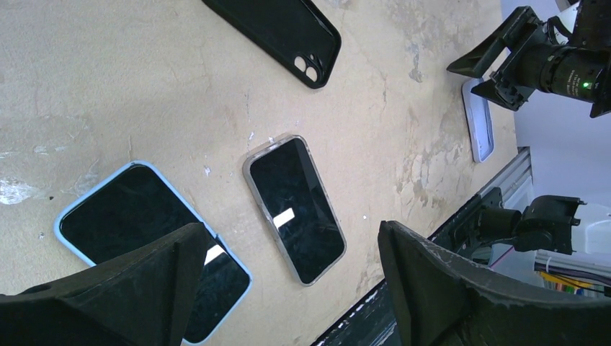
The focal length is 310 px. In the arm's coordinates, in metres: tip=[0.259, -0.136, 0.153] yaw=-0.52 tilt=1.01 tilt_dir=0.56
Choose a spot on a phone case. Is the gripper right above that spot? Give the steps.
Phone case: at (291, 137)
Spot straight below the gripper: (198, 206)
Offset right in the image ~ 0.090 m
Offset up in the image ~ 0.066 m
Image right, in the arm's axes = (cos(yaw), sin(yaw)) = (cos(-0.52), sin(-0.52)) = (0.868, -0.497)
Image up, in the arm's axes = (-sin(yaw), cos(yaw)) = (0.497, 0.868)
Move = offset right * image right + offset up * image up = 0.090 * (0.868, -0.497) + 0.066 * (0.497, 0.868) = (0.111, 0.013) m
New position = tip + move = (0.259, -0.136) + (0.111, 0.013) = (0.370, -0.123) m
Length of the move = sqrt(0.111**2 + 0.013**2) = 0.112 m
Lined up (within 0.02 m)? 0.112 >= 0.02, so no
